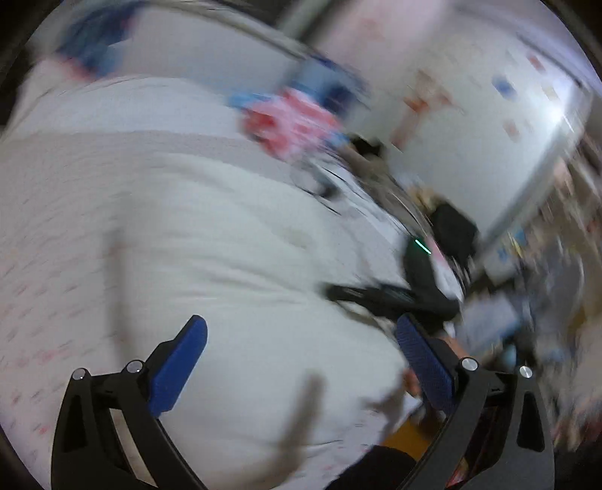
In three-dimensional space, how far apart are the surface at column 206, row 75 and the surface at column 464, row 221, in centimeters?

147.2 cm

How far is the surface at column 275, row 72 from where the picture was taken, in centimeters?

89.0 cm

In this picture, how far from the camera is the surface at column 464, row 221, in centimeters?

105.0 cm

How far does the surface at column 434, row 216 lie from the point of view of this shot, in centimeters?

107.2 cm

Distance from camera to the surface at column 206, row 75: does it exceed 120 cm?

no

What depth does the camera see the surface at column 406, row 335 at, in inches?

3.8 in

